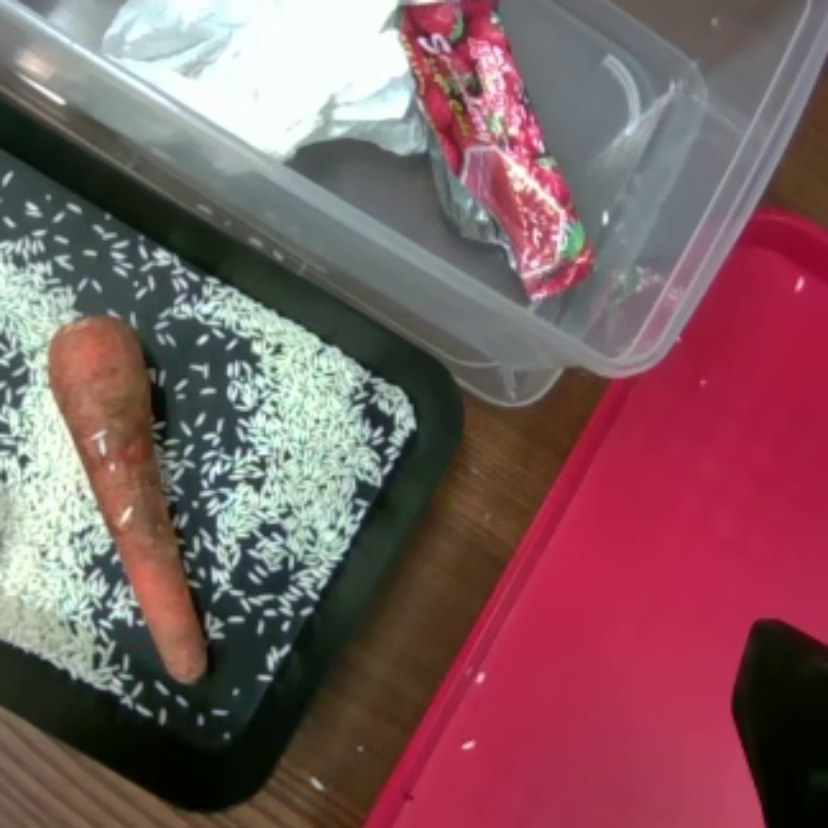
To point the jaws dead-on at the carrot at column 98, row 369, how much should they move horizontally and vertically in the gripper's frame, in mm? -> Left 89 mm; down 62 mm.
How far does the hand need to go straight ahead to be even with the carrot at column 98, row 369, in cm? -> Approximately 20.3 cm.
